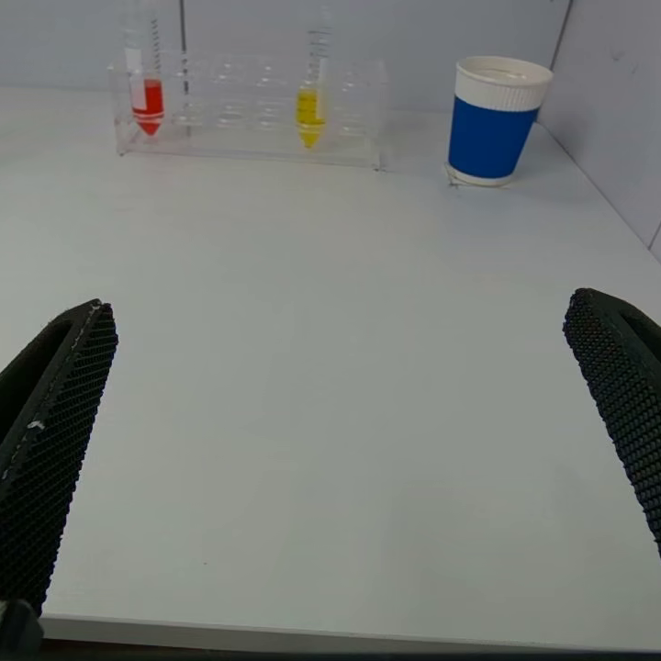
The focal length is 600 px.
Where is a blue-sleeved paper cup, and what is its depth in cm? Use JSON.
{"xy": [499, 88], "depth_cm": 45.9}
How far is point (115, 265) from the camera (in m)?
0.387
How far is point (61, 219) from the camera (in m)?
0.429
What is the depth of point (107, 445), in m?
0.269
